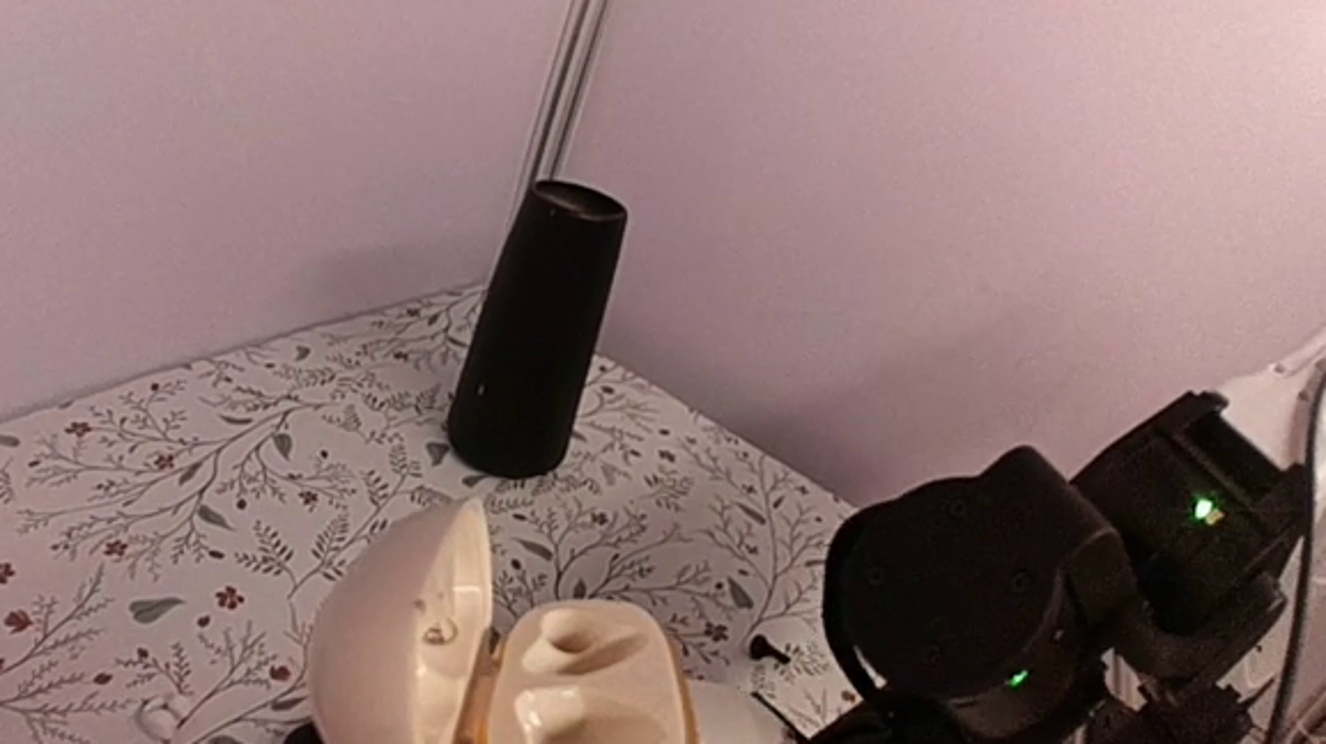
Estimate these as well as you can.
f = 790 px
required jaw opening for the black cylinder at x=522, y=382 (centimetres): 8.3
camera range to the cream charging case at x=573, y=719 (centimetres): 7.7
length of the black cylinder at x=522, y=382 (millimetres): 219
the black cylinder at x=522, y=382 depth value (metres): 0.553
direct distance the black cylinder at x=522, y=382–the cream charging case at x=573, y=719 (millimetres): 481
